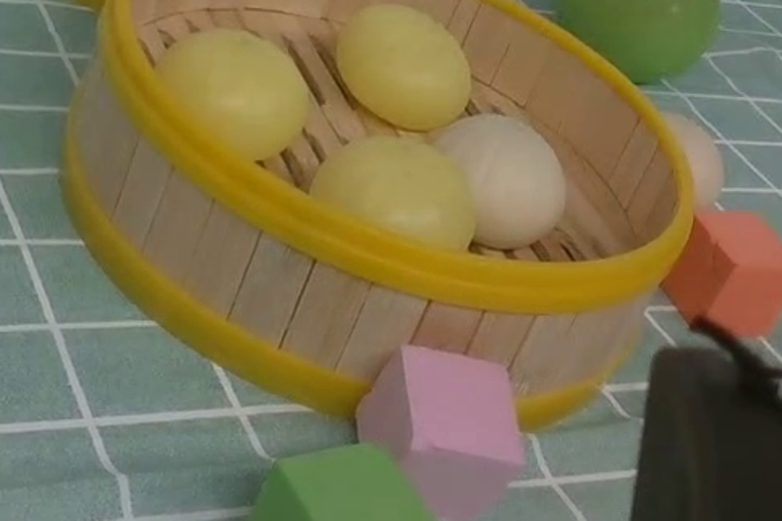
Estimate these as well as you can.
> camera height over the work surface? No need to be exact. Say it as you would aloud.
two hundred eighty-six millimetres
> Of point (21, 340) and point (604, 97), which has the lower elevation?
point (21, 340)
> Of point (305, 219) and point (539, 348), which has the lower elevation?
point (539, 348)
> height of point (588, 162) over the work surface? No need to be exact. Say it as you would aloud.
thirty-two millimetres
